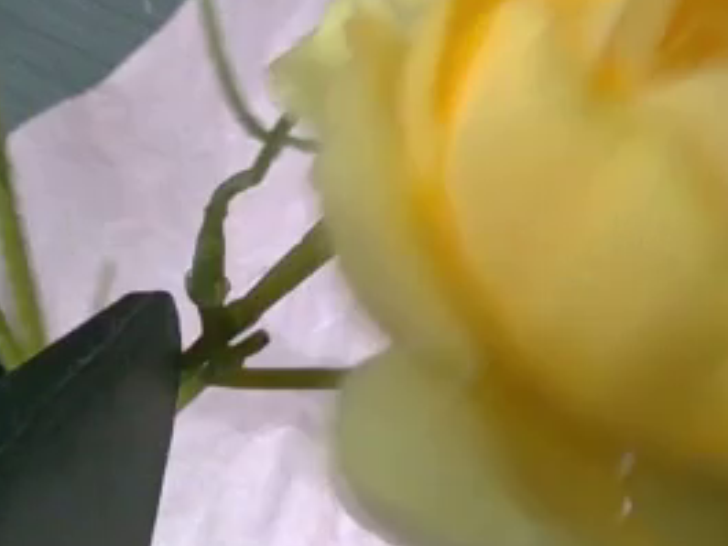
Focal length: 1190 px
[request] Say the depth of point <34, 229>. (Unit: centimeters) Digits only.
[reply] 56.6
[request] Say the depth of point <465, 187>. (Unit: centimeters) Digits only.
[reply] 8.4
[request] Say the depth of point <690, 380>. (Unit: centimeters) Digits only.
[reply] 8.2
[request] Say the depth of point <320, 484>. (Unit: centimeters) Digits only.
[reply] 48.5
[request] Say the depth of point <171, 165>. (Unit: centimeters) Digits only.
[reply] 53.7
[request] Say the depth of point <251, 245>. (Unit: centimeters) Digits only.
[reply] 51.1
